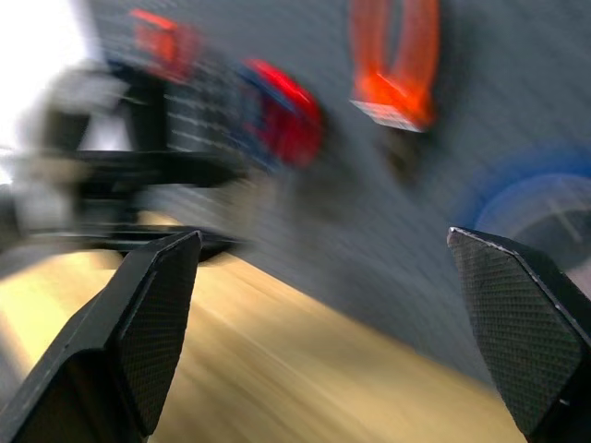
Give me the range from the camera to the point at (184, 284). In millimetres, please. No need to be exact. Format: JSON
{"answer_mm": 89}
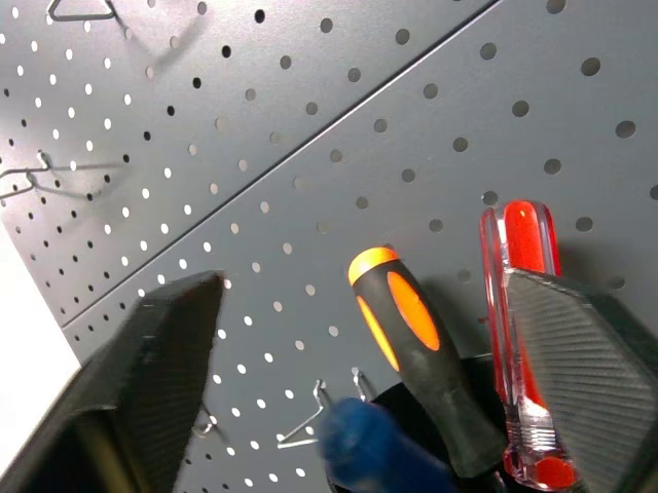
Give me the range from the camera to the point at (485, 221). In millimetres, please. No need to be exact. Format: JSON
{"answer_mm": 155}
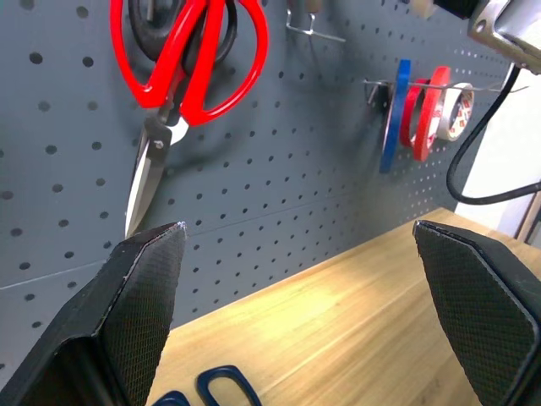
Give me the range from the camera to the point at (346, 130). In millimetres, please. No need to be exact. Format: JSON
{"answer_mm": 360}
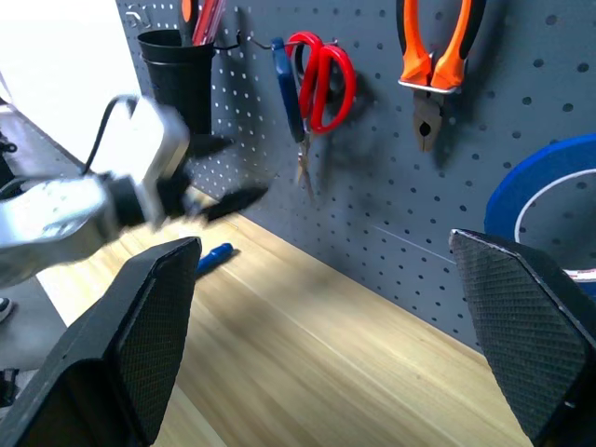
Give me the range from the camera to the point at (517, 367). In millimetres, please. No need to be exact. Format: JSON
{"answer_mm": 74}
